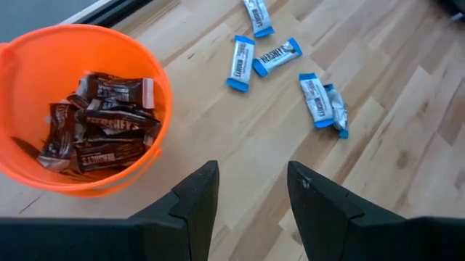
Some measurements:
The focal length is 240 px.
1. When packing items in order from the camera's right side to its left side, would the gripper be packed before the dark brown candy bar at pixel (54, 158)?
[A] no
[B] yes
B
2. Seen from the wrist camera, if a straight sideways move brings the gripper against the dark brown candy bar, which side of the dark brown candy bar, left or right, stays untouched?
[A] right
[B] left
B
3. Gust hitting the orange cup on its centre-facing side: would it move right or left in the photo?
[A] left
[B] right
A
4. During a left-to-right gripper sweep in the camera's view, is the orange cup reached after or before the gripper's present spot?
[A] before
[B] after
A
